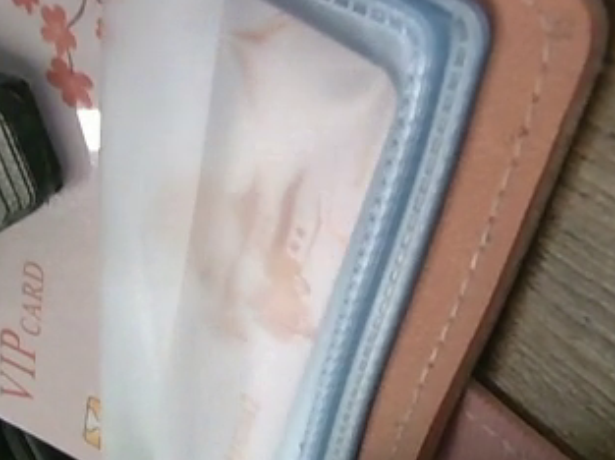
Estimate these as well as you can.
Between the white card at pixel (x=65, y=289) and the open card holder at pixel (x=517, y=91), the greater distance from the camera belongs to the white card.
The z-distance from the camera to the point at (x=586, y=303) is 0.066 metres.
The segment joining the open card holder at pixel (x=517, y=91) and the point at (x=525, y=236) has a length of 0.013 metres.
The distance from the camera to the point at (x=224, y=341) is 0.104 metres.
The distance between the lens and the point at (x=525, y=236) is 0.069 metres.
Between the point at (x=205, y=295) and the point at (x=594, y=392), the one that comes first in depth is the point at (x=594, y=392).
